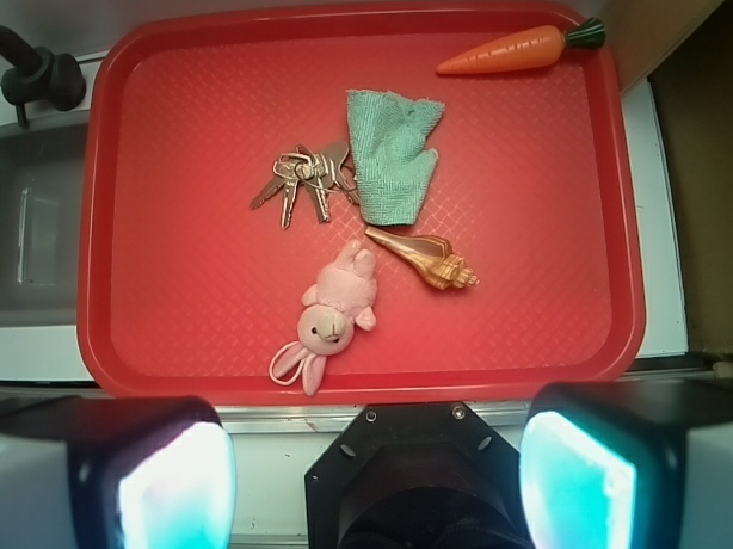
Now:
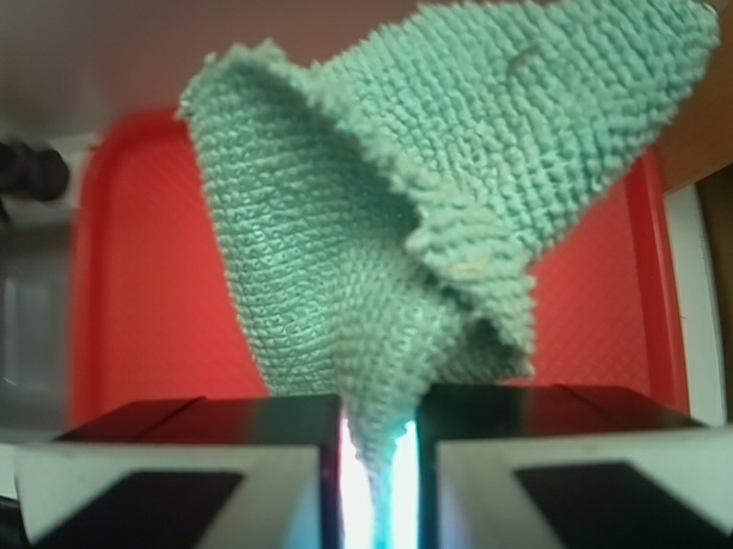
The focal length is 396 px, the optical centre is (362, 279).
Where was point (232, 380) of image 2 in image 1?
[230, 255]
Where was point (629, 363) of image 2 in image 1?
[588, 243]
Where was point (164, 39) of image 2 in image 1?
out of view
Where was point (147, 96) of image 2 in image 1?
[157, 5]
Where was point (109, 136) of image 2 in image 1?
[122, 43]
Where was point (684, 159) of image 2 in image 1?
[636, 57]
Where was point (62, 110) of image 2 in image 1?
[81, 21]
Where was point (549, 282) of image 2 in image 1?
[516, 170]
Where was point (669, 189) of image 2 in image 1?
[624, 87]
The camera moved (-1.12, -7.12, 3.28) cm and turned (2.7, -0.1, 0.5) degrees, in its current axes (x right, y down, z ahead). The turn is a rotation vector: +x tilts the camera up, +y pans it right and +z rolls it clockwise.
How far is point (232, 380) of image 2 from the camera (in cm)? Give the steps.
Same point in image 1: (230, 255)
Lens distortion: small
Corrected for the turn = (230, 255) rotated by (-2.7, 0.1, -0.5) degrees = (231, 275)
Disparity in y = 275 - 380 = -105 px
Pixels from centre = 275 - 279 = -4 px
Depth = (focal length * move down - pixels from centre * move ahead) / disparity = (396 * (-7.12) - (-4) * 3.28) / (-105) = (-2819.52 - (-13.12)) / (-105) = -2806.4 / (-105) = 26.7 cm
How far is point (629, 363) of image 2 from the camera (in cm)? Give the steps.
Same point in image 1: (588, 243)
Lens distortion: too large to triangulate
Estimated depth ≈ 25.5 cm
